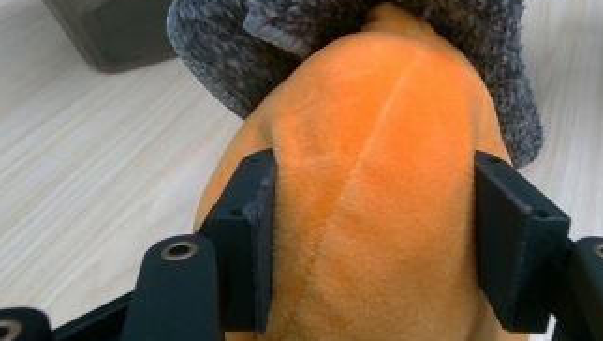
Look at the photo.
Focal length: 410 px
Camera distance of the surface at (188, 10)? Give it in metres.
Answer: Roughly 0.134 m from the viewpoint.
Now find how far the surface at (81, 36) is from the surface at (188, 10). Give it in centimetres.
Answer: Just about 19.3 cm.
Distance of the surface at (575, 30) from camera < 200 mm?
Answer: No
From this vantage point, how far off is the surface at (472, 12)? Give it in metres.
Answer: 0.116 m.
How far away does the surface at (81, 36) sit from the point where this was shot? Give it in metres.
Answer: 0.285 m from the camera.
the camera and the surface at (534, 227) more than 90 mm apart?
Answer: No
